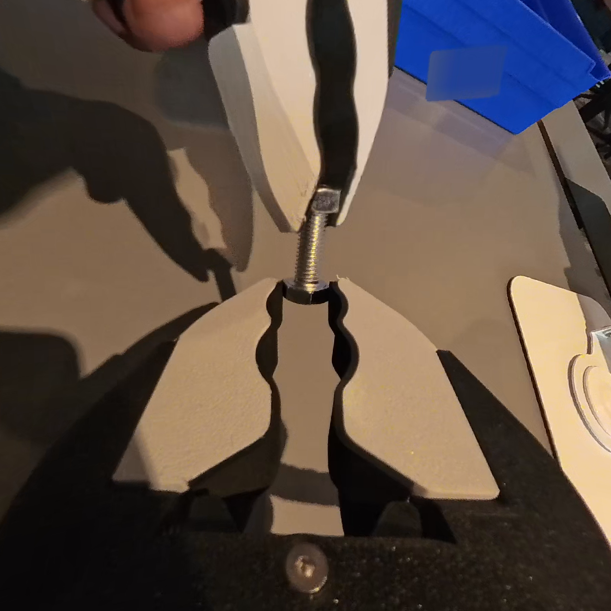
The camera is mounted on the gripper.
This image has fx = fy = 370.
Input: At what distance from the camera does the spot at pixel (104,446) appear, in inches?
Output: Approx. 2.7 in.
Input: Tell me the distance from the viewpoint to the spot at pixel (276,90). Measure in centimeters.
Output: Approx. 9.7 cm.
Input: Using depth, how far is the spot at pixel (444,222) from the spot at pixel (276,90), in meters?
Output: Approx. 0.265 m.
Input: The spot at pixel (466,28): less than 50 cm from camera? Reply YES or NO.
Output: YES.
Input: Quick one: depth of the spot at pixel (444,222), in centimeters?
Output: Approx. 32.8 cm.
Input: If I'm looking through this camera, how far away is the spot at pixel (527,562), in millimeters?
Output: Approx. 55 mm.
